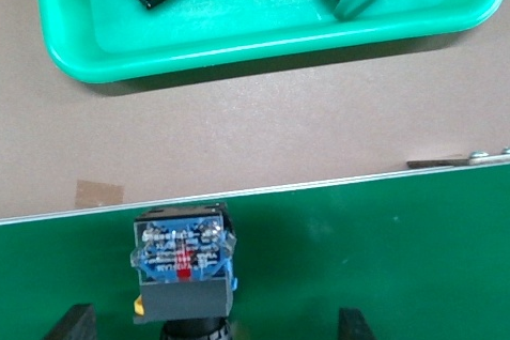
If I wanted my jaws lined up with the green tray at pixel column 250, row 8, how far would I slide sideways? right: 14 mm
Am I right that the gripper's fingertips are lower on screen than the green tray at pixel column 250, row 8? yes
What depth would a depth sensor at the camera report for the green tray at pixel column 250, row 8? about 244 mm
